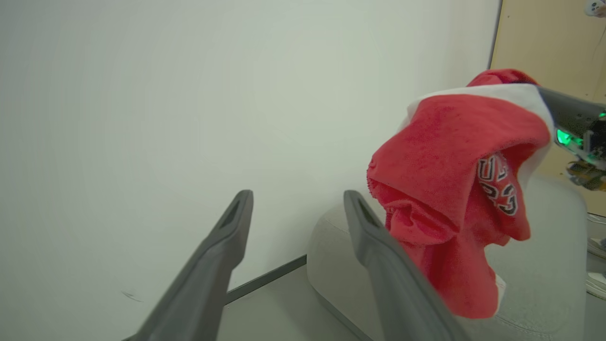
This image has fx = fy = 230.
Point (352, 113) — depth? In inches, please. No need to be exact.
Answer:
About 36 in.
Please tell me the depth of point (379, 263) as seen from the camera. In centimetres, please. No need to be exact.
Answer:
About 7 cm.
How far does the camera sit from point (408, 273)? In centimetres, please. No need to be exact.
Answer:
About 6 cm.
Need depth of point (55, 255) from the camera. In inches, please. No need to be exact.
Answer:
About 19 in.
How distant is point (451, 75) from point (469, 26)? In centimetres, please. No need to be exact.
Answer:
About 31 cm.
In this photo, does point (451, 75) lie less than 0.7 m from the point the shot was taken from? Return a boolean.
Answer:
False
